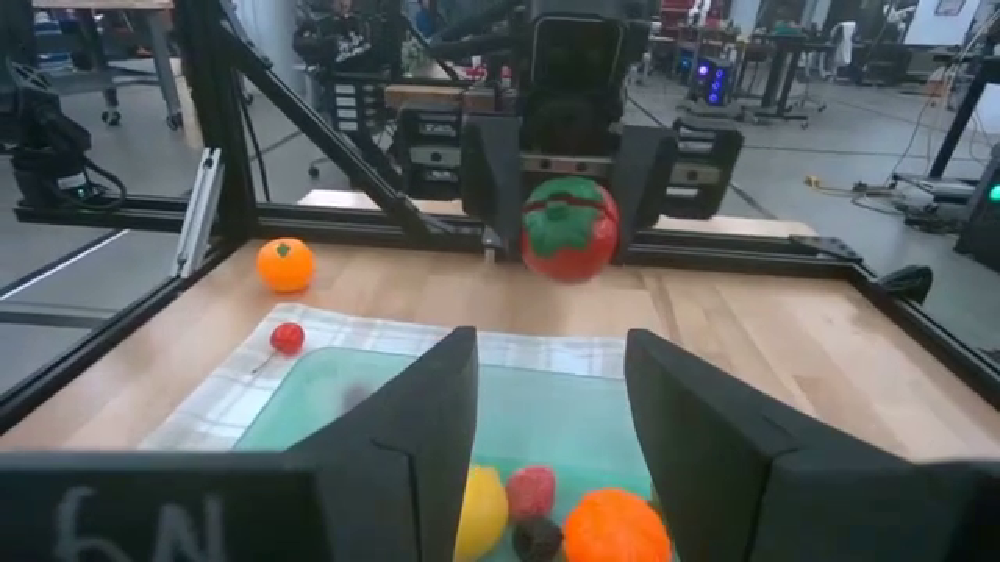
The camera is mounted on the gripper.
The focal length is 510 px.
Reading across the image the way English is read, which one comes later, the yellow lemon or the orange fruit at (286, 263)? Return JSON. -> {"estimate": "the yellow lemon"}
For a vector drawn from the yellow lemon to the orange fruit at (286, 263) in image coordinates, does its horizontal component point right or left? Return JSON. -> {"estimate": "left"}
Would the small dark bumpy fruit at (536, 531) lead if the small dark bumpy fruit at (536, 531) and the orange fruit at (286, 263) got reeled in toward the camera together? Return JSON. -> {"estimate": "yes"}
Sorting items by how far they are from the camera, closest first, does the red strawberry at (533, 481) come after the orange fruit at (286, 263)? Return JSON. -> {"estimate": "no"}
